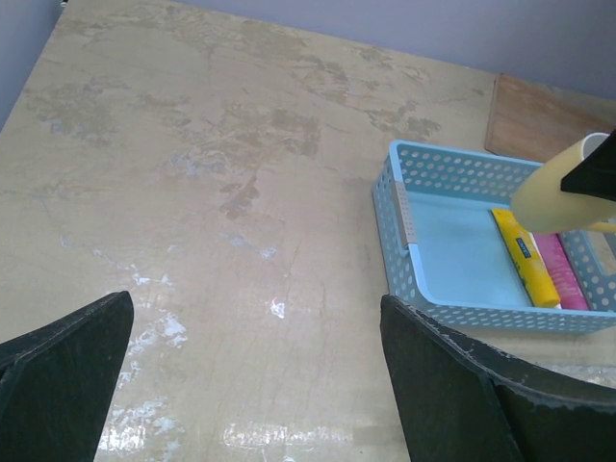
[INFO] camera-to-yellow mug distance: 16.2 inches.
[INFO] the yellow mug L/R of the gripper: Right.
